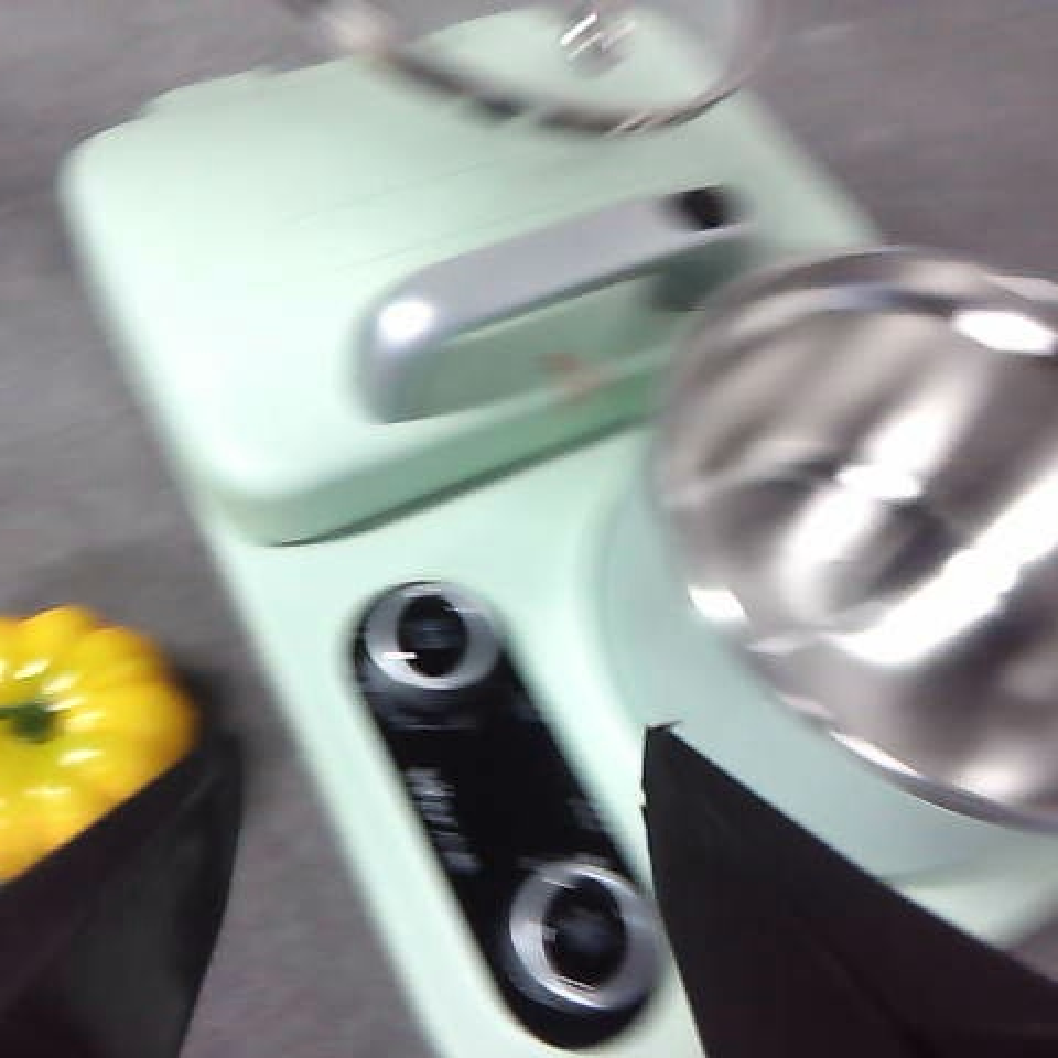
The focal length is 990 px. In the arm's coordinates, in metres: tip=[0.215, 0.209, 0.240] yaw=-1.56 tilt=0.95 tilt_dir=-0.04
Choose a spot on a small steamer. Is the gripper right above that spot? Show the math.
Small steamer: pixel (909, 532)
Going straight down, the gripper lands at: (392, 978)
Gap right in the image ~ 0.145 m
Gap up in the image ~ 0.116 m
Image right, in the arm's axes = (cos(yaw), sin(yaw)) = (cos(-1.56), sin(-1.56)) = (0.011, -1.000)
Image up, in the arm's axes = (-sin(yaw), cos(yaw)) = (1.000, 0.011)
Move = gap right * image right + gap up * image up = 0.145 * (0.011, -1.000) + 0.116 * (1.000, 0.011) = (0.118, -0.144) m
Target = tip + move = (0.215, 0.209) + (0.118, -0.144) = (0.333, 0.065) m
Length of the move = sqrt(0.118**2 + (-0.144)**2) = 0.186 m
Lined up (within 0.02 m)? 0.186 >= 0.02, so no
